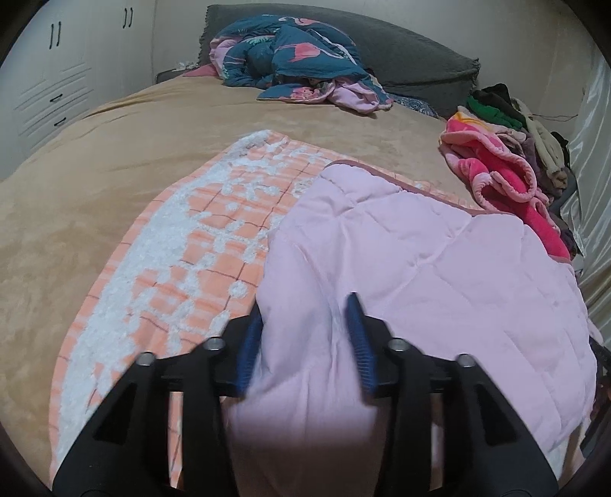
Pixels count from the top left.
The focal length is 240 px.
- Quick one: depth of the grey headboard cushion near <412, 57>, in inches? Roughly is fine.
- 46 in
- does the camera sit more than 60 in from the spot at pixel <190, 93>
True or false?
- false
- The spot at pixel <145, 80> nearer to the lens than the spot at pixel <255, 178>? True or false?
- false
- depth of the spot at pixel <118, 132>
I need it in inches. Roughly is fine.
- 17 in
- From where this photo was taken, how far away is the spot at pixel <481, 321>, in inches? Roughly is fine.
- 4 in
- How far does the spot at pixel <269, 338> lie from the point of view of this shot, in inches? Roughly is fine.
- 4 in
